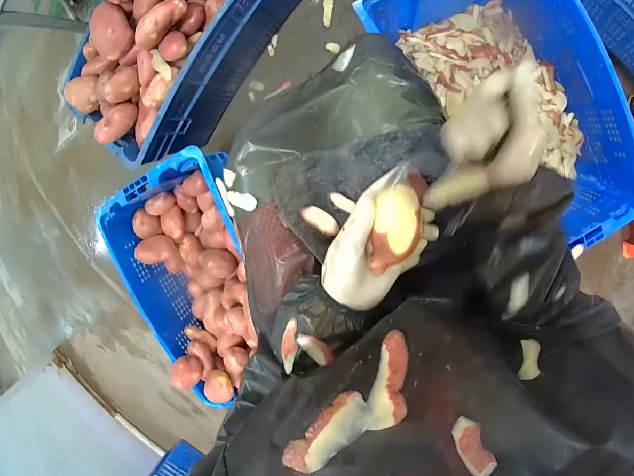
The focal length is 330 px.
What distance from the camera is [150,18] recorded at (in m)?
0.441

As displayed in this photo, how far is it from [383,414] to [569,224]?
542 millimetres

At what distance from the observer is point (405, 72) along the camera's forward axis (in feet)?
1.055

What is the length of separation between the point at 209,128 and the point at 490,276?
30.40 inches

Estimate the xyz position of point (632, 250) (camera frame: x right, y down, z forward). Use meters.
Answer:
(0.916, 0.049, 0.624)

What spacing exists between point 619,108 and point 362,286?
0.569m

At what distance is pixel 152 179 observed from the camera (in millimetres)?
585

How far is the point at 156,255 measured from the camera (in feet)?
2.349

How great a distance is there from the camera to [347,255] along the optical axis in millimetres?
306

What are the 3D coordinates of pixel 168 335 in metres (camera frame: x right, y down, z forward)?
(-0.388, 0.249, 0.755)

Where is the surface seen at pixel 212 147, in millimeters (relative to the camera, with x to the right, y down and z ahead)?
(-293, -244, 845)

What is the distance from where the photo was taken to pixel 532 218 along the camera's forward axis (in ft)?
0.777

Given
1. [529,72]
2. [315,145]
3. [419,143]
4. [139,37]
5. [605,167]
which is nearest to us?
[529,72]

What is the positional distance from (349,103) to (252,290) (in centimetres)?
27.2

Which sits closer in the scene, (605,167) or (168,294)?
(605,167)

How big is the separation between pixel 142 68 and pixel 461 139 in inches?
23.74

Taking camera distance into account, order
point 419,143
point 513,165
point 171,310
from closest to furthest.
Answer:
point 513,165 < point 419,143 < point 171,310

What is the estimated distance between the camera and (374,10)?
455mm

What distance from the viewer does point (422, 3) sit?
500 millimetres

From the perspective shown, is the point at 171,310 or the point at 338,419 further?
the point at 171,310

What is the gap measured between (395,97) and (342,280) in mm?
197

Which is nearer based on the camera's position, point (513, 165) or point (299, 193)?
point (513, 165)

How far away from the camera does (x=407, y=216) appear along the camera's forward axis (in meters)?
0.279
